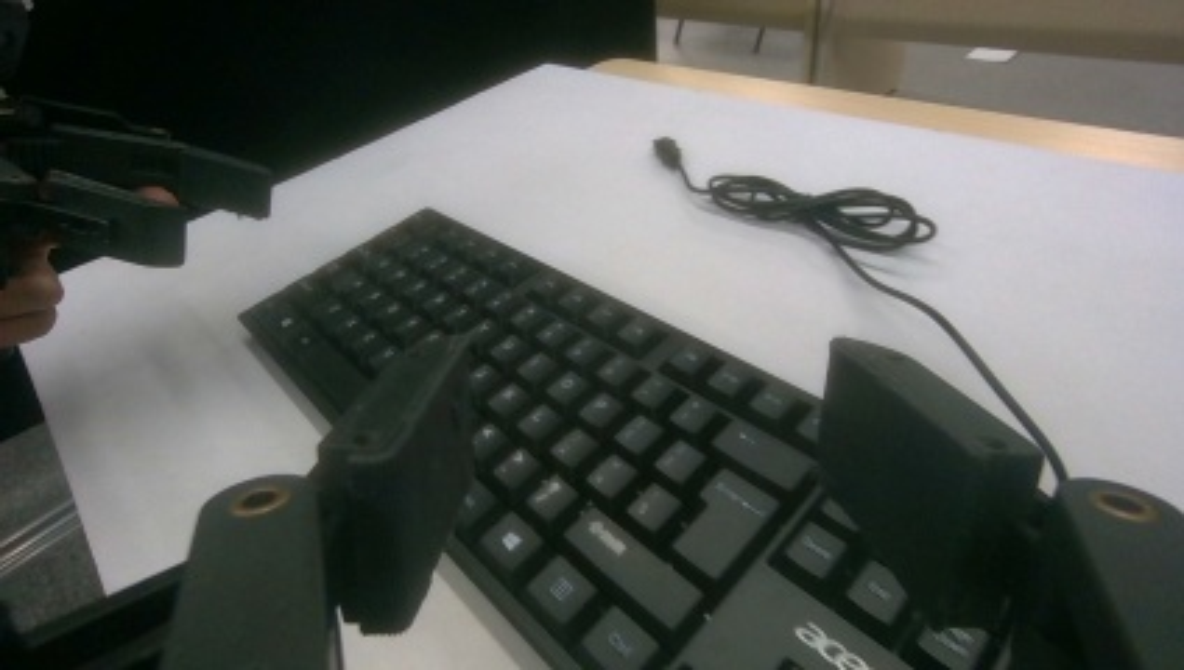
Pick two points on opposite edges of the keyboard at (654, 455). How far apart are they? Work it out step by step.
Physical span ≈ 12.5 cm
Opposite edges: (494, 601), (755, 365)
Apparent span = √((755 - 494)² + (601 - 365)²) = 352 px
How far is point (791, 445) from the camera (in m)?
0.20
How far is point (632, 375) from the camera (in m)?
0.24
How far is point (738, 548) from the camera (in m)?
0.18
